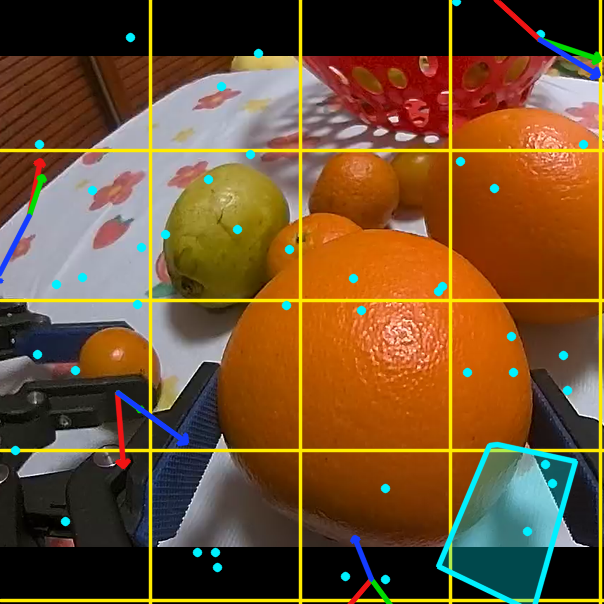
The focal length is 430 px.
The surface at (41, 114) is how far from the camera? Roughly 690 millimeters.
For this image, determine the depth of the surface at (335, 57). About 210 millimeters from the camera.
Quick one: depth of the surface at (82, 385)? 143 millimeters, roughly.
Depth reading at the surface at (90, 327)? I'd estimate 184 millimeters.
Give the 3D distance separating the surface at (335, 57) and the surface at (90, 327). Around 188 millimeters, point to point.
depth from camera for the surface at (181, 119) Depth: 407 millimeters.
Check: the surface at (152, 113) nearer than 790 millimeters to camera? yep
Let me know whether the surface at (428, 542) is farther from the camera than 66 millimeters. yep
